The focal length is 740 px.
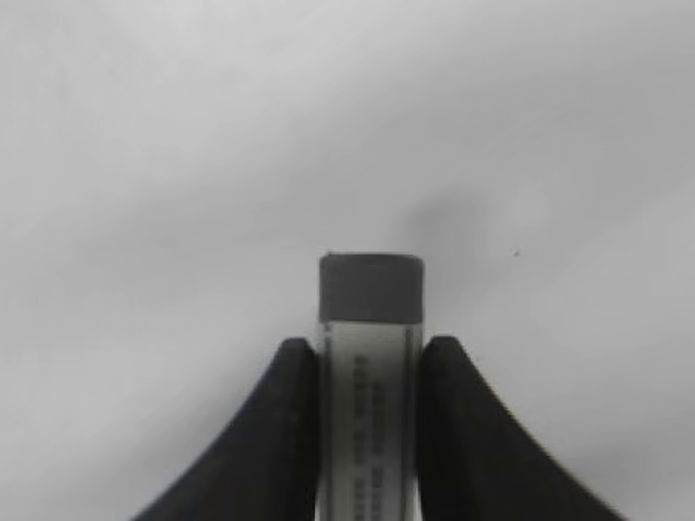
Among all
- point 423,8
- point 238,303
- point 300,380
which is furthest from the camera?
point 238,303

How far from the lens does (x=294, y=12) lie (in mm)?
153

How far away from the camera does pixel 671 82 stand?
0.505 feet

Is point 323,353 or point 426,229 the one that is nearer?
point 323,353

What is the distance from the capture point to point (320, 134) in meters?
0.16

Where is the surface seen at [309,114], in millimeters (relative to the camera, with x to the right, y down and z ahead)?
(-8, -32, 160)

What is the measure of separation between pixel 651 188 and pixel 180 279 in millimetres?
108

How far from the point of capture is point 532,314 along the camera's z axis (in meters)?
0.17

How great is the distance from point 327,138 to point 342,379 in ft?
0.22

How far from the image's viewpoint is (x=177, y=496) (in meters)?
0.08

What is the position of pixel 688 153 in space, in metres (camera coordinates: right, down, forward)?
(0.074, -0.023, 0.159)

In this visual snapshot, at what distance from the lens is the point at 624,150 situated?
0.521ft

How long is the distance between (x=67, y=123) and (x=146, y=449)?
0.260ft

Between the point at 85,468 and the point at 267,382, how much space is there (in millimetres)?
105

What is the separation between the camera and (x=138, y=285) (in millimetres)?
175

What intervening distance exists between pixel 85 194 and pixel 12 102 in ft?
0.08

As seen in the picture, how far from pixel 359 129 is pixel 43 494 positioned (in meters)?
0.12

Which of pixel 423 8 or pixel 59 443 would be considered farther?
pixel 59 443

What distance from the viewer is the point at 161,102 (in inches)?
6.40

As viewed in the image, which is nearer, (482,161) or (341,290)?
(341,290)

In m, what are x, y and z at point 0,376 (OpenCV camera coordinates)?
(-0.083, 0.028, 0.183)

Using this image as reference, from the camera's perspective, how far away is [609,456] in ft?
0.60

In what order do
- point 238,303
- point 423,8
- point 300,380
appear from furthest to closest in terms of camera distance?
1. point 238,303
2. point 423,8
3. point 300,380
